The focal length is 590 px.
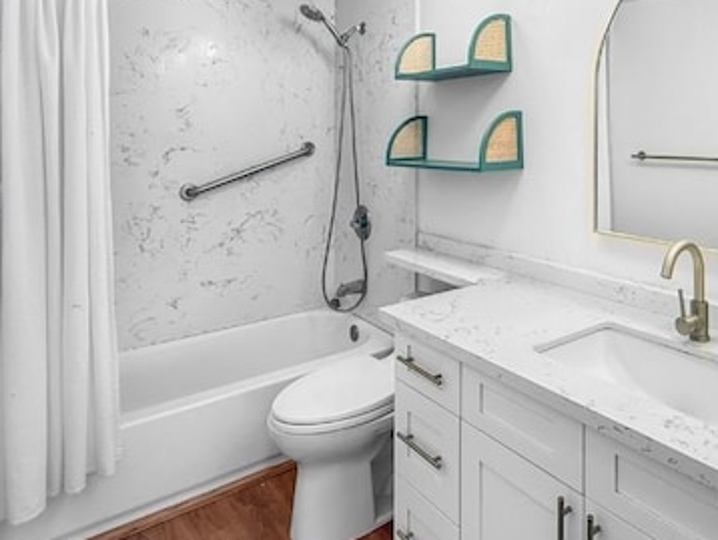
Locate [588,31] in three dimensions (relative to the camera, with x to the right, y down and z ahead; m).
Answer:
(0.72, -0.75, 1.70)

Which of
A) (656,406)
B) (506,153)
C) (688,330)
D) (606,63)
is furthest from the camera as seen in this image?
(506,153)

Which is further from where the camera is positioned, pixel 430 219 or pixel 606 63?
pixel 430 219

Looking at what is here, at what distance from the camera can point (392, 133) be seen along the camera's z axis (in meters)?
2.73

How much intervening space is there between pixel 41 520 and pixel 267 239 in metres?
1.43

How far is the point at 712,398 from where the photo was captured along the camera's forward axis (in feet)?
4.32

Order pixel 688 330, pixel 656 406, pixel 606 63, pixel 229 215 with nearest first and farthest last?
pixel 656 406 < pixel 688 330 < pixel 606 63 < pixel 229 215

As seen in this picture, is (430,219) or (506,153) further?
(430,219)

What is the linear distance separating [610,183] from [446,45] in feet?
3.34

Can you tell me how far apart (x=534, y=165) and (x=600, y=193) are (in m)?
0.31

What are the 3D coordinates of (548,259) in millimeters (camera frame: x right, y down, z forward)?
(656, -35, 1965)

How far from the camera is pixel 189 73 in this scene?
2.83m

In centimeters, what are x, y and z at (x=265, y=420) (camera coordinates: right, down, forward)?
(-35, 60, 260)

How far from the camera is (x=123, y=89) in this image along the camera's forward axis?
8.92ft

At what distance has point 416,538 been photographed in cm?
181

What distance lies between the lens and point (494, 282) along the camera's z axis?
203 cm

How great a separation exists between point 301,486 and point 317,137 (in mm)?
1757

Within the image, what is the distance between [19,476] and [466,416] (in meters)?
1.43

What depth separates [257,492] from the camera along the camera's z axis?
8.32 ft

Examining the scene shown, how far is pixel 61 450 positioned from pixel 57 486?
118 millimetres

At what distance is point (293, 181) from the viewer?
3.18 m

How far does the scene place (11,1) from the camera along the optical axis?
77.7 inches

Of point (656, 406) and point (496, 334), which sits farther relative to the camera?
point (496, 334)
